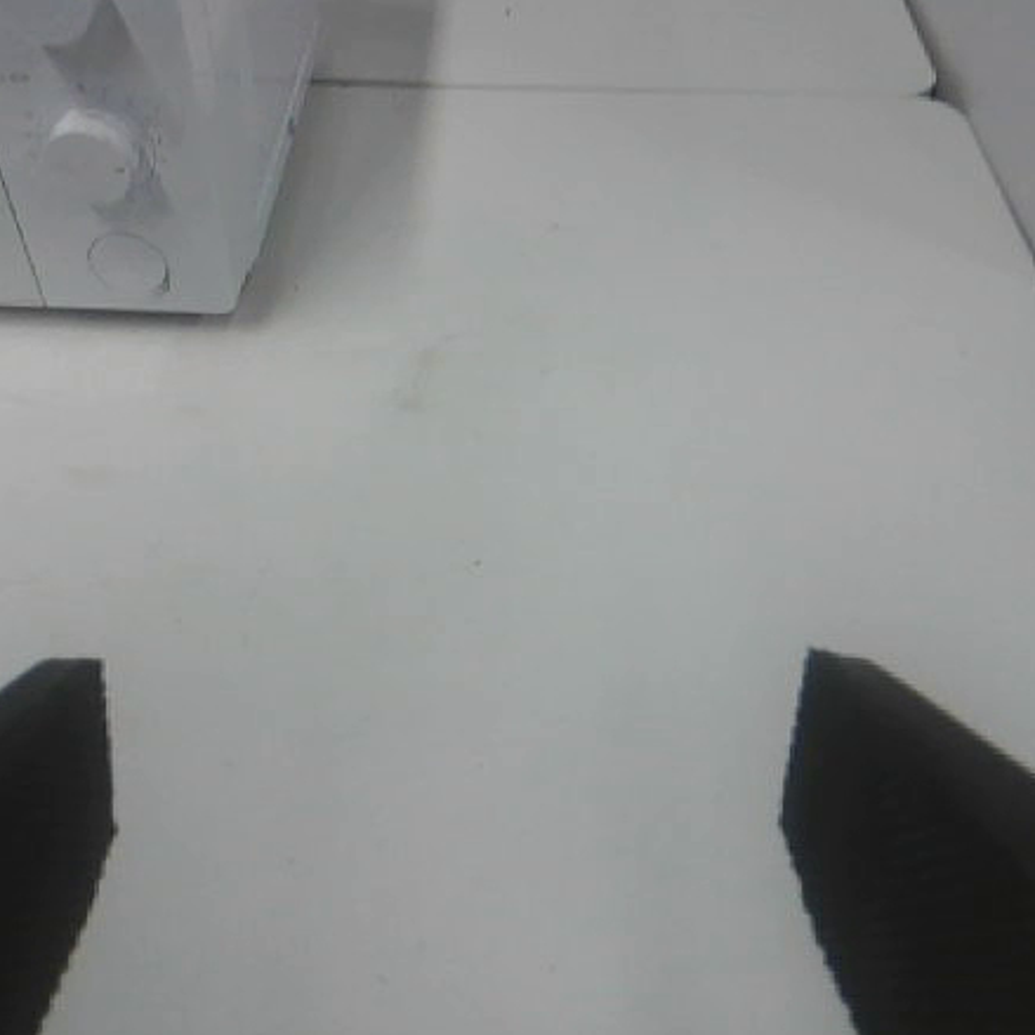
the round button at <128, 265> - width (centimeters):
4
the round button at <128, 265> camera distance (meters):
0.54
